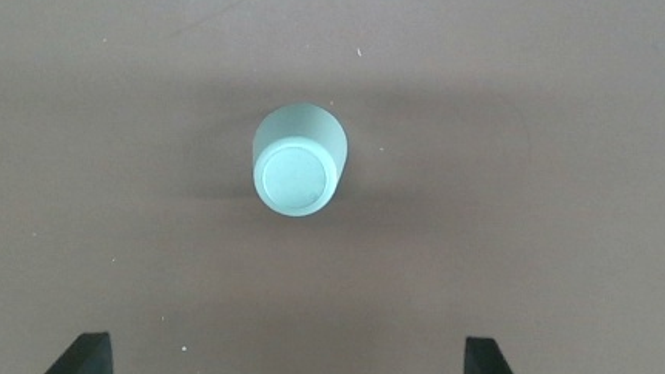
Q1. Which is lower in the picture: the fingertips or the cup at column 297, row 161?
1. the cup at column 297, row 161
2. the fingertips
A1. 2. the fingertips

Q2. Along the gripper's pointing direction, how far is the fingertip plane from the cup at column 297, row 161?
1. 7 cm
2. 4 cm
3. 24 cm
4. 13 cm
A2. 3. 24 cm

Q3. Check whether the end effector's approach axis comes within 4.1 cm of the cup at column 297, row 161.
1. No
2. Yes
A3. 2. Yes

